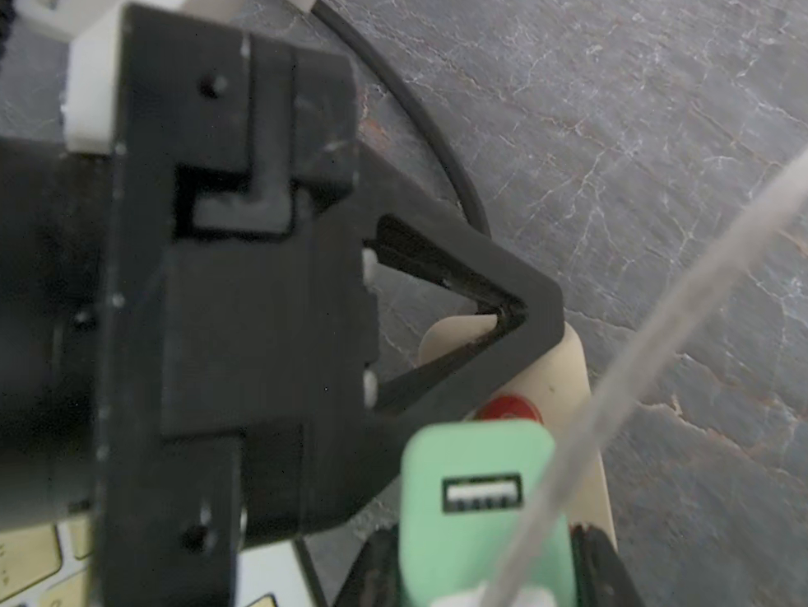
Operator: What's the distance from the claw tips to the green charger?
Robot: The fingertips are 0.8 in from the green charger.
